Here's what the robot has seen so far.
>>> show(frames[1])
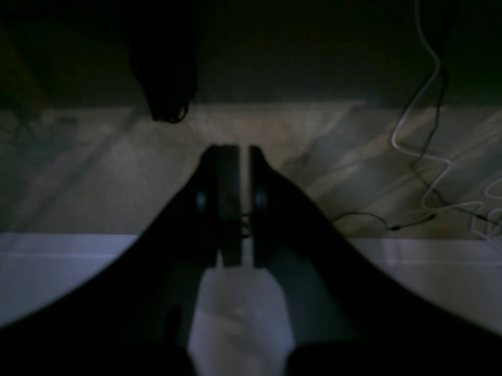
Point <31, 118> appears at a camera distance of 0.73 m.
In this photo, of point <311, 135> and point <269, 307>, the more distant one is point <269, 307>.
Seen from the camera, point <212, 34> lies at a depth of 0.56 m.
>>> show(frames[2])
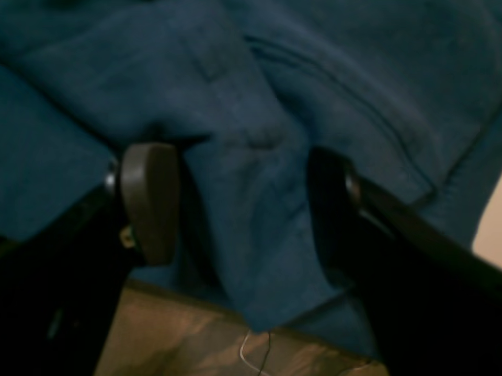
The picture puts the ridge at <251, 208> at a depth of 0.10 m.
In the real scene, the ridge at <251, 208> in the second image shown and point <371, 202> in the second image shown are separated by 0.04 m, point to point.
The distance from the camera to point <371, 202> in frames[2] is 0.07 m.
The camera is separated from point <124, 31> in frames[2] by 0.09 m.
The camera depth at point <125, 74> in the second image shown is 0.09 m.
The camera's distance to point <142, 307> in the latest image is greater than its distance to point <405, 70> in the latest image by 0.80 m.
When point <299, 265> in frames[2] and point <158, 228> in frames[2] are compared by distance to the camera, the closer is point <158, 228> in frames[2].
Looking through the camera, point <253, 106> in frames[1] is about 0.69 m away.
